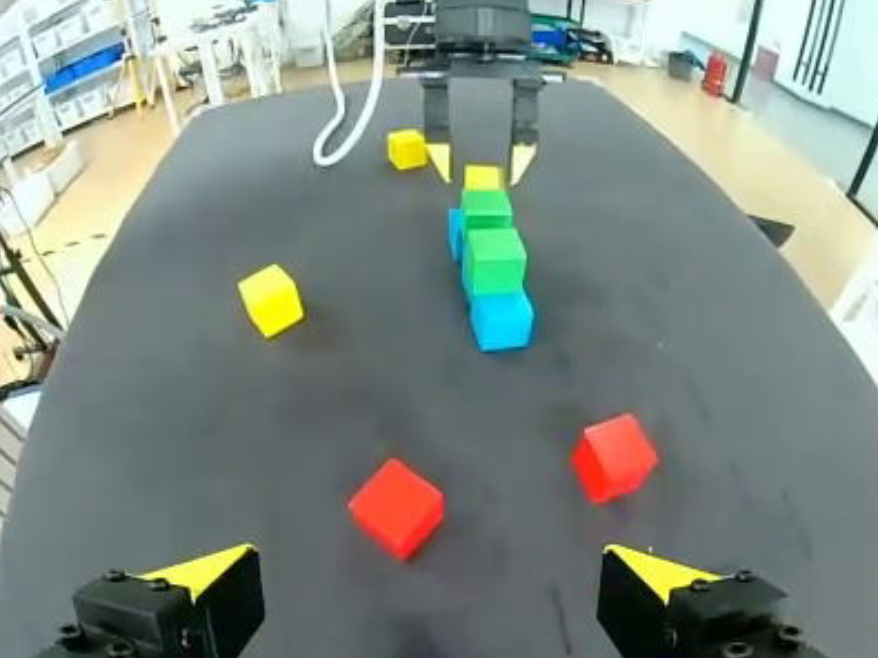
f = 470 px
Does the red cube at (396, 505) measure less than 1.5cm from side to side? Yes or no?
No

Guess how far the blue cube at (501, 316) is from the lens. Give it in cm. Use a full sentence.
The estimated depth of the blue cube at (501, 316) from the camera is 27.1cm.

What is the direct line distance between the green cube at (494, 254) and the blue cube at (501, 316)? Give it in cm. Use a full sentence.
The blue cube at (501, 316) lies at a distance from the green cube at (494, 254) of about 3.7cm.

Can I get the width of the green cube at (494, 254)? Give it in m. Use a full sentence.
The breadth of the green cube at (494, 254) is about 0.034m.

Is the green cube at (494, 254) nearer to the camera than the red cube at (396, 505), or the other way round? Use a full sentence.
Comparing the red cube at (396, 505) and the green cube at (494, 254), the smaller distance from the camera belongs to the red cube.

